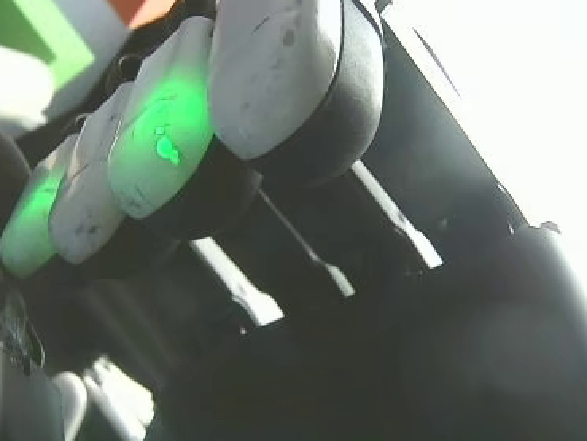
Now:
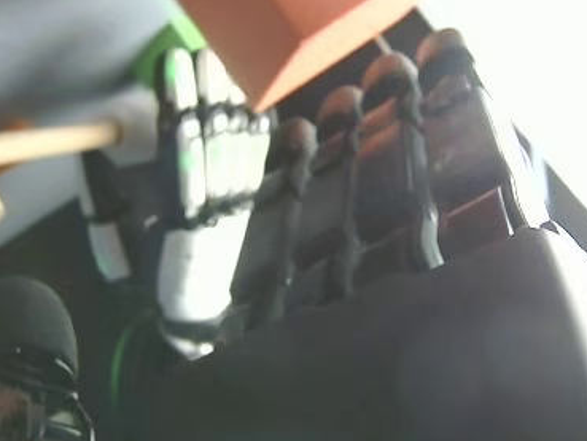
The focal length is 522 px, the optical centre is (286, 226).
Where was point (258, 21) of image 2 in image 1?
out of view
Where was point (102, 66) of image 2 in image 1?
out of view
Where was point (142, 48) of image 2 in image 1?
out of view
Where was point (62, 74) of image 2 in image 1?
out of view
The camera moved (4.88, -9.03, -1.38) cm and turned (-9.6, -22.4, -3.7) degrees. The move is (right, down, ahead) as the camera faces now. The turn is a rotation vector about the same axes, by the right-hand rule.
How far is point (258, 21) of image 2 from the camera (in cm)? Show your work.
In image 1: out of view, so can't triangulate
Estimated depth ≈ 19.5 cm
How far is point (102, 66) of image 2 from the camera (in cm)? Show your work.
In image 1: out of view, so can't triangulate
Estimated depth ≈ 38.6 cm
